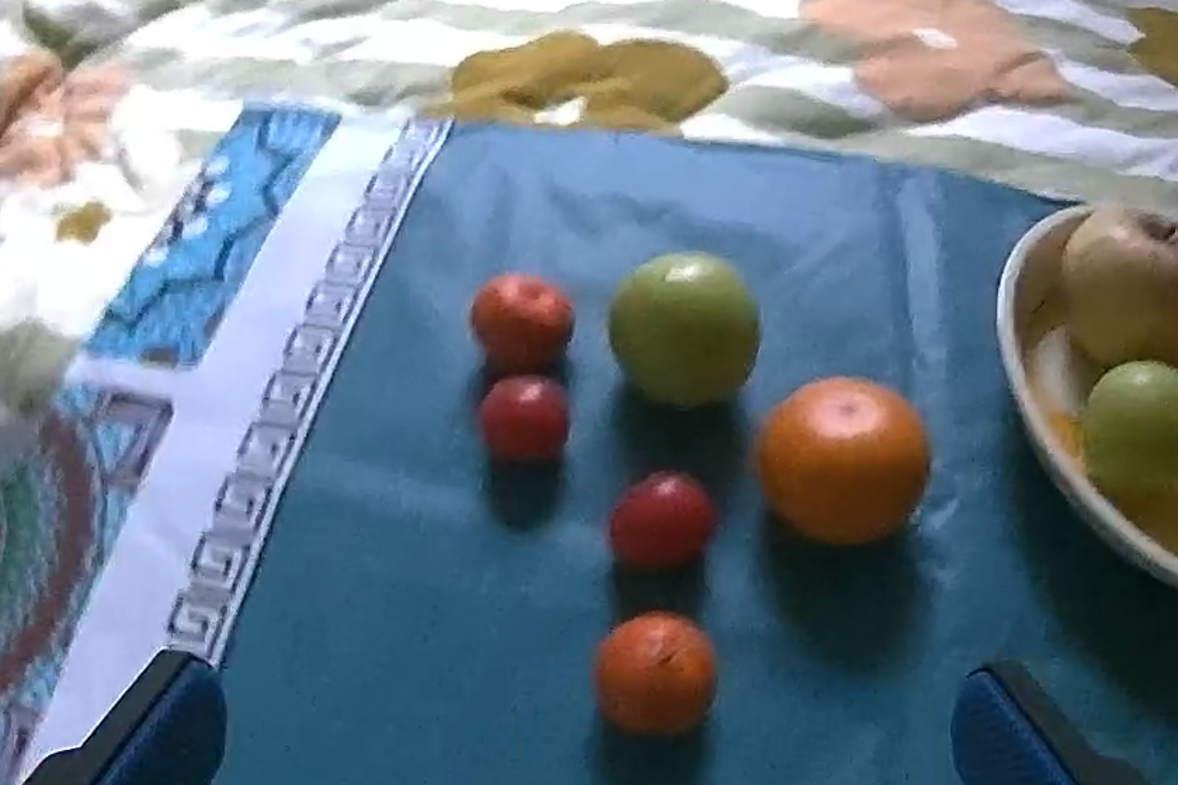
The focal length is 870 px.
- Judging by the image, how wide do you think the green apple at column 680, row 325 is?
- The span of the green apple at column 680, row 325 from edge to edge is 5.2 centimeters.
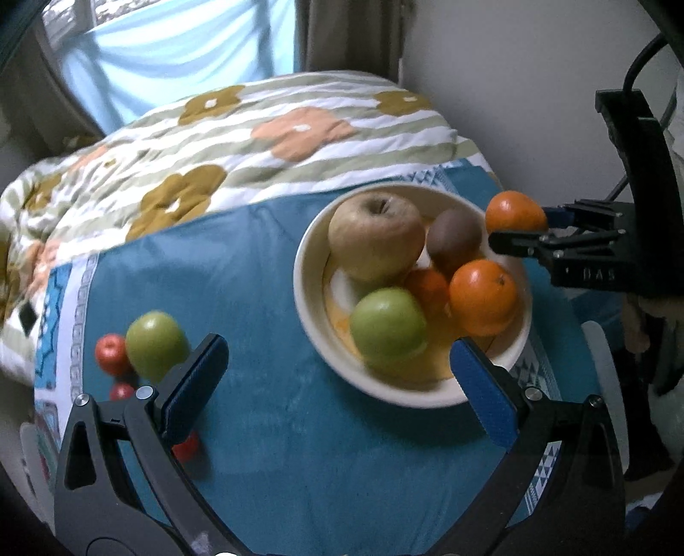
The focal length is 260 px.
- Judging by the image, how wide do you think the apple at column 376, row 230 is?
- The span of the apple at column 376, row 230 from edge to edge is 6.8 centimeters.
